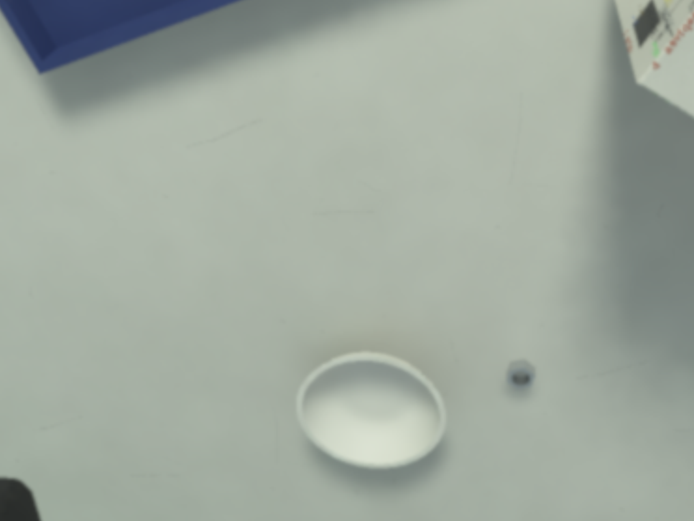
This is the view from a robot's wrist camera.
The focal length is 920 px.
**Question:** Distance from camera: which is greater, the bowl at (372, 409) or the point at (693, 241)? Tell me briefly.
**Answer:** The bowl at (372, 409) is deeper.

**Question:** Which is nearest the camera out of the point at (480, 81) and the point at (586, 406)? Tell me briefly.
**Answer:** Looks like the point at (480, 81).

**Question:** How far into the scene is the nut at (517, 380), counting from the camera? Tell me briefly.
**Answer:** Depth: 45.2 centimetres.

**Question:** Give the depth of the point at (665, 193) relative to the camera. Tell me briefly.
**Answer:** Estimated at 38.8 centimetres.

